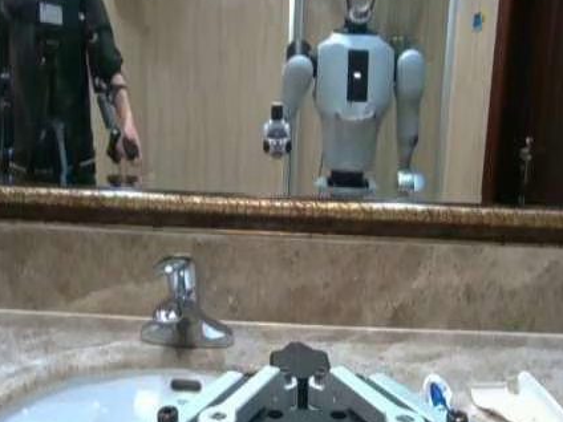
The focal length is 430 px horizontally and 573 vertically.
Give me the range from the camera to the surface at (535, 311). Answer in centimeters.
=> 78.5 centimeters
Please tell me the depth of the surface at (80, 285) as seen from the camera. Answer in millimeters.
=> 771 millimeters
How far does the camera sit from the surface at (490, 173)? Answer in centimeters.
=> 186.0 centimeters
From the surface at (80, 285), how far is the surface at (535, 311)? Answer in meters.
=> 0.821 meters
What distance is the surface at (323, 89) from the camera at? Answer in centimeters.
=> 152.5 centimeters
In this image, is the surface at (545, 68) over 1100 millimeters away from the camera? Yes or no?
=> yes
